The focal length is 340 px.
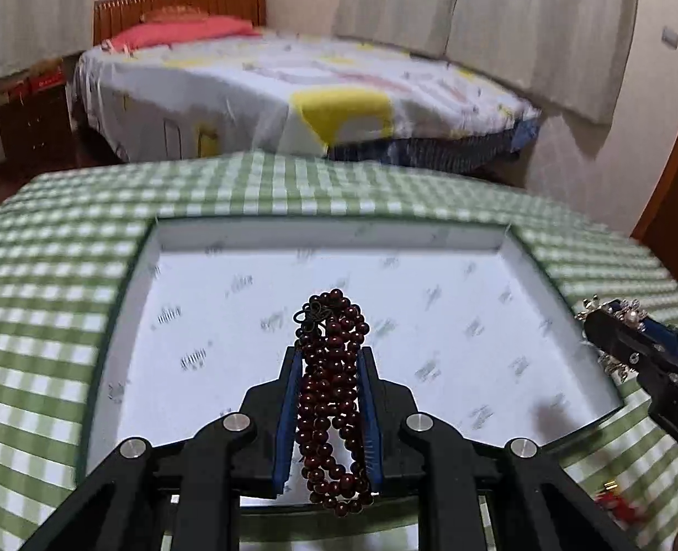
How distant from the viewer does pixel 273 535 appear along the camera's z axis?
12.6cm

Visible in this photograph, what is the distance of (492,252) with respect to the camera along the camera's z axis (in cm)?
32.3

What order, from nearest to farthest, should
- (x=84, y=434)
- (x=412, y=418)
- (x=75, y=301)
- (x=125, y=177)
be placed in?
(x=412, y=418) < (x=84, y=434) < (x=75, y=301) < (x=125, y=177)

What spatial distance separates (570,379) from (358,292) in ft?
0.616

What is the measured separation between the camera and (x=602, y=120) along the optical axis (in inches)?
41.23

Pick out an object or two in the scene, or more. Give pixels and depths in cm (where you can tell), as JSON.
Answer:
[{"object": "dark red bead bracelet", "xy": [333, 404]}, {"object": "dark green tray", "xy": [109, 316]}, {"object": "bed", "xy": [308, 89], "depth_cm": 48.4}]

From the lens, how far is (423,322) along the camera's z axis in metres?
0.242

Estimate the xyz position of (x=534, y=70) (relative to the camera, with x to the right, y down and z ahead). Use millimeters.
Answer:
(883, -910, 1132)

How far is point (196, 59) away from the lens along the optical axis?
71.9cm

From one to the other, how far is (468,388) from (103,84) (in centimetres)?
155.8

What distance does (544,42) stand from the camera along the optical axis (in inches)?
40.61

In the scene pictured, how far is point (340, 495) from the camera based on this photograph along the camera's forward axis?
0.297ft

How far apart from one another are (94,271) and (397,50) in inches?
74.17

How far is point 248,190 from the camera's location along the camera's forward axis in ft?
1.117

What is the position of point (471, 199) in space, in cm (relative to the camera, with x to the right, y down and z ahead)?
(19.1, -10.9, 45.7)

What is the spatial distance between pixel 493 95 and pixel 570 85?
435 millimetres

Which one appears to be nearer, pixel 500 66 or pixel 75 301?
pixel 75 301

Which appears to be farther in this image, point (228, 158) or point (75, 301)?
point (228, 158)
